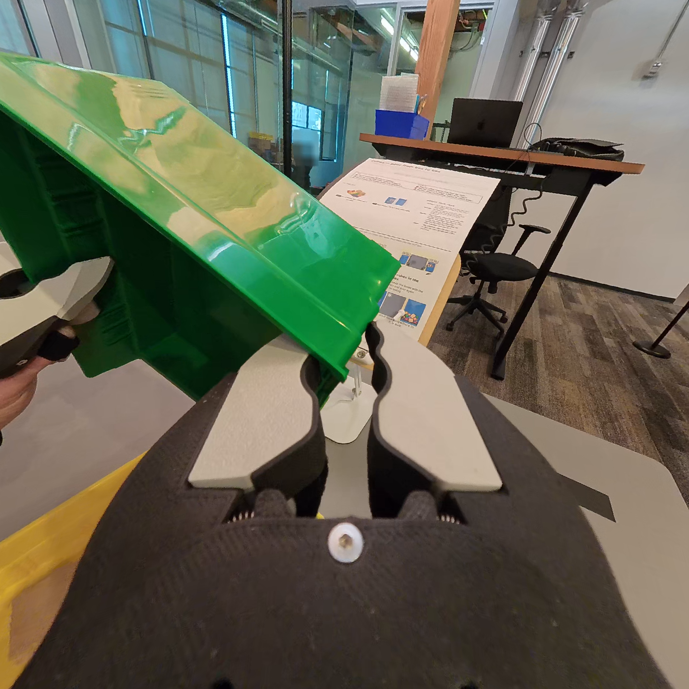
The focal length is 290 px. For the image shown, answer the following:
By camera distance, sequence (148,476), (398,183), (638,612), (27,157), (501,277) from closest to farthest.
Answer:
1. (148,476)
2. (27,157)
3. (638,612)
4. (398,183)
5. (501,277)

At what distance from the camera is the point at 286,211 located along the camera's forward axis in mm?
142

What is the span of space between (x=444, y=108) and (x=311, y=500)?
4.49m

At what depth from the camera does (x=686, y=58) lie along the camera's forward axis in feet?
8.84

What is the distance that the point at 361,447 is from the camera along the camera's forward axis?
1.643 ft

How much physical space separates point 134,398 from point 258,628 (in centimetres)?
62.3

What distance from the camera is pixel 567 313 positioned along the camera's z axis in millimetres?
2907

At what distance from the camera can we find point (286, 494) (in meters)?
0.07

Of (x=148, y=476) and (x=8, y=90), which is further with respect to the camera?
(x=8, y=90)

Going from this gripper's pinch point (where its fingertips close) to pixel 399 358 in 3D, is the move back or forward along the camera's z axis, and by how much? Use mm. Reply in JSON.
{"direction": "back", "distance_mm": 43}

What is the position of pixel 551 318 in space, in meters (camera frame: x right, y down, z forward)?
(1.994, -0.251, 2.786)

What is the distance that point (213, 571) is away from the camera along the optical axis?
1.80 inches

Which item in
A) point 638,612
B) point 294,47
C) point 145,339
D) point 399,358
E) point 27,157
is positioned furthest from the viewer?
point 294,47

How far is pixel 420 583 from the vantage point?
0.147 feet

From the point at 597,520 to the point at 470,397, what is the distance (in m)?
0.55

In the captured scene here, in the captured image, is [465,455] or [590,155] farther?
[590,155]

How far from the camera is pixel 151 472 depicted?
6.4 centimetres

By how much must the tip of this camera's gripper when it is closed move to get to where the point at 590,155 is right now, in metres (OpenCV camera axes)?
(1.107, -0.841, 1.158)

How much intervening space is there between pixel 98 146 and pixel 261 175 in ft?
0.22

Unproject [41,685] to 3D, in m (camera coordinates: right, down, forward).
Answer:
(-0.040, 0.045, 0.038)

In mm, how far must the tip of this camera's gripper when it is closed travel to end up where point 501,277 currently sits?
2218

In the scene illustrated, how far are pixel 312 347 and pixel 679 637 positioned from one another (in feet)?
1.86

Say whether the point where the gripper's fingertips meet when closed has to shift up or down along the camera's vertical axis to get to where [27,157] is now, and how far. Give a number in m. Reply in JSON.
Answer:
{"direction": "up", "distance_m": 0.090}

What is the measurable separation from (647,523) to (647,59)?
179.63 inches

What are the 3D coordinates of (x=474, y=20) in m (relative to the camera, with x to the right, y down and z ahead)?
(1.386, -3.451, 3.081)

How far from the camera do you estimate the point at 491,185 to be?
53.5 cm
